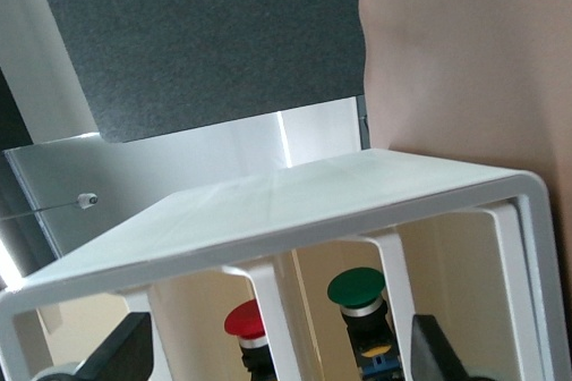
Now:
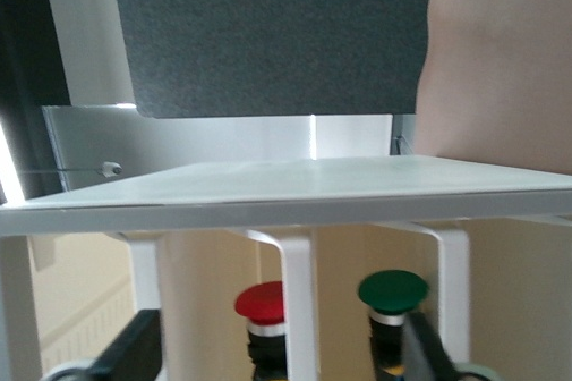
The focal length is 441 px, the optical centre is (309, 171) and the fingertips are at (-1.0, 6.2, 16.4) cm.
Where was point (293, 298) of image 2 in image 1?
[267, 315]
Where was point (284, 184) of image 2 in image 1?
[248, 217]
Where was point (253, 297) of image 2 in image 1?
[239, 318]
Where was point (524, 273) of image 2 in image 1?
[458, 253]
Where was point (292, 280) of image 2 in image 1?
[264, 301]
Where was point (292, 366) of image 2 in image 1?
[278, 370]
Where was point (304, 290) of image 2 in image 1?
[276, 307]
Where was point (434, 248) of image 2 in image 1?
[377, 251]
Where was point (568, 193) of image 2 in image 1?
[472, 189]
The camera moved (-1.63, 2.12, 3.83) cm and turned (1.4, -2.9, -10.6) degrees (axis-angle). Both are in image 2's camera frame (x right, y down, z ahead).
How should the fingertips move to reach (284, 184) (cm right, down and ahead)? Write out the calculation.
In image 1: (248, 217)
Lens distortion: small
Without the rotation = (248, 217) rotated by (-1.4, 2.9, 10.6) degrees = (262, 218)
Disparity in y = 218 - 184 = 34 px
Pixels from centre = 218 - 171 = 47 px
Depth = (focal length * move down - pixels from centre * move ahead) / disparity = (441 * 2.12 - 47 * 3.83) / 34 = (934.92 - 180.01) / 34 = 754.91 / 34 = 22.2 cm
Right of the camera = (x - centre x) * depth / focal length = (284 - 309) * 22.2 / 441 = -1.3 cm
Down from the camera = (y - centre y) * depth / focal length = (184 - 171) * 22.2 / 441 = 0.7 cm
From the fingertips = (right, down, depth) - fingertips = (-1.3, 0.7, 22.2) - (-1.0, 6.2, 16.4) = (-0.3, -5.5, 5.8) cm
Between the fingers? no
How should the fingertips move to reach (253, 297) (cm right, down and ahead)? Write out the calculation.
In image 1: (239, 318)
Lens distortion: small
Without the rotation = (239, 318) rotated by (-1.4, 2.9, 10.6) degrees = (234, 315)
Disparity in x = 234 - 253 = -19 px
Pixels from centre = 234 - 309 = -75 px
Depth = (focal length * move right - pixels from centre * move ahead) / disparity = (441 * (-1.63) - (-75) * 3.83) / (-19) = (-718.83 - (-287.25)) / (-19) = -431.58 / (-19) = 22.7 cm
Right of the camera = (x - centre x) * depth / focal length = (253 - 309) * 22.7 / 441 = -2.9 cm
Down from the camera = (y - centre y) * depth / focal length = (297 - 171) * 22.7 / 441 = 6.5 cm
From the fingertips = (right, down, depth) - fingertips = (-2.9, 6.5, 22.7) - (-1.0, 6.2, 16.4) = (-1.9, 0.3, 6.3) cm
Between the fingers? no
